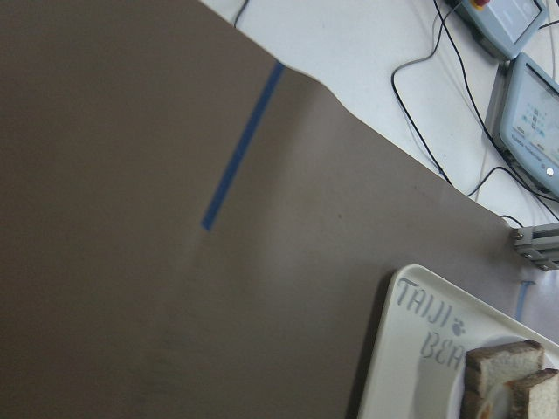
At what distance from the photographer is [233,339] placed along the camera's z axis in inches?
13.75

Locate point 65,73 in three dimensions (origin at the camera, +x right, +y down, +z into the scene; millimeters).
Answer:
(-175, -113, 332)

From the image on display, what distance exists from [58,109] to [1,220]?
97mm

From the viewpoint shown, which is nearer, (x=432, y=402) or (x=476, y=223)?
(x=432, y=402)

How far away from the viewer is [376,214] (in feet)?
1.455

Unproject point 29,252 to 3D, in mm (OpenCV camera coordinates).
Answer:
(-184, 30, 297)

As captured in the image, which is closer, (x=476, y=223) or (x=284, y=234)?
(x=284, y=234)

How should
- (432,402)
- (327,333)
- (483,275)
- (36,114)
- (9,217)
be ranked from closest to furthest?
1. (9,217)
2. (36,114)
3. (327,333)
4. (432,402)
5. (483,275)

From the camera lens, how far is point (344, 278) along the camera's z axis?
0.409m

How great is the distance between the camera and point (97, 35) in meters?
0.349

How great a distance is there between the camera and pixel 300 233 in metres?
0.398

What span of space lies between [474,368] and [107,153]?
0.418m

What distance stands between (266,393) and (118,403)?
12.1 centimetres

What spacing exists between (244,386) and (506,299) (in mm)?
351

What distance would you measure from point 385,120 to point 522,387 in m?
0.388

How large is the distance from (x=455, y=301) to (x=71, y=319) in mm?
392

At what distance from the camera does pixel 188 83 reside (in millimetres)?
378

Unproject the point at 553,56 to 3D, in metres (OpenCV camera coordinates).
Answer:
(0.570, -0.325, 0.841)

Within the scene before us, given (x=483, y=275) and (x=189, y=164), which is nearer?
(x=189, y=164)

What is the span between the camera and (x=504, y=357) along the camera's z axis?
435 millimetres

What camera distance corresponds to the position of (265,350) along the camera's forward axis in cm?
36.0

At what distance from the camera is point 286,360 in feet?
1.201

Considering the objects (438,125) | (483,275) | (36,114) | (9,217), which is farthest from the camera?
(438,125)
